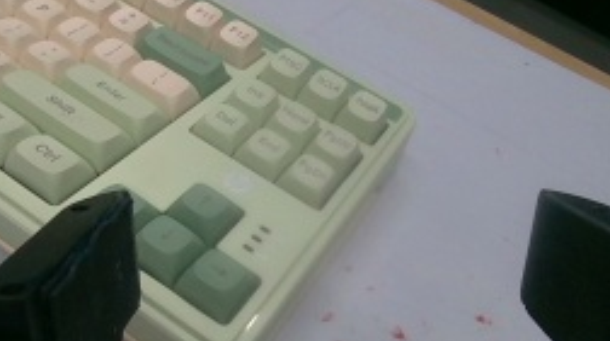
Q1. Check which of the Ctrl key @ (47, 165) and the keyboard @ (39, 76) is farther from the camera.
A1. keyboard

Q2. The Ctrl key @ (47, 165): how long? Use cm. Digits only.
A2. 2

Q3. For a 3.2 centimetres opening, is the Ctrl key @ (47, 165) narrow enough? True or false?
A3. true

